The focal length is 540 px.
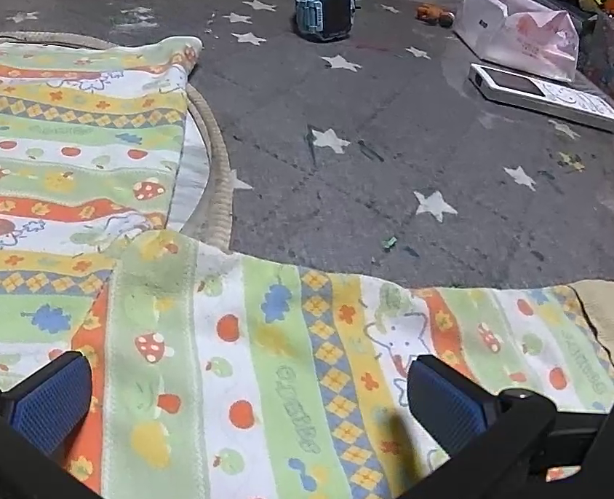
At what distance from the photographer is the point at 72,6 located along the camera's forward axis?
1.248ft

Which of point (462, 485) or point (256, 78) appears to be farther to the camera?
point (256, 78)

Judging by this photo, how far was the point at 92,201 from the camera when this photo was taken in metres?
0.216

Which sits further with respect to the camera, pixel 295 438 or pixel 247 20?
pixel 247 20

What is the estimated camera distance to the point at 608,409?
19.2 centimetres

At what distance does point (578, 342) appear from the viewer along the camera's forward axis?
212mm

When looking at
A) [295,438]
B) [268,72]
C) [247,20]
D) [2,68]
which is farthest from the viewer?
[247,20]

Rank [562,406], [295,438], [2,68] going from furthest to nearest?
[2,68] → [562,406] → [295,438]

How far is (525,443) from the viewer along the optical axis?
0.250 ft

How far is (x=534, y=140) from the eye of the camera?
0.369m

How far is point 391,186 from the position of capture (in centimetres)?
27.5

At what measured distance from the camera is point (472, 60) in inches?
18.51

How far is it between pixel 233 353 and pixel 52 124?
0.165 m

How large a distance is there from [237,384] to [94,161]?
5.28 inches

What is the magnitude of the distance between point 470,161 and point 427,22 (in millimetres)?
288

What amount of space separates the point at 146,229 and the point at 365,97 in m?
0.203

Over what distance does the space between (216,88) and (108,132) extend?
0.084 m

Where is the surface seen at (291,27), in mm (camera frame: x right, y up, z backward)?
(-10, 184, -425)

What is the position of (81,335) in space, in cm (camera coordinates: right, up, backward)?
(-7.1, -2.8, -16.0)

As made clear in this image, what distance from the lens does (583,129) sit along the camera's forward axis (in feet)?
1.383

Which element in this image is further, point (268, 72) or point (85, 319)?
point (268, 72)

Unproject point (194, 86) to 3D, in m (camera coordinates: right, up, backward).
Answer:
(-0.066, 0.098, -0.310)

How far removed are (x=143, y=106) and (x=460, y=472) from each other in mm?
254
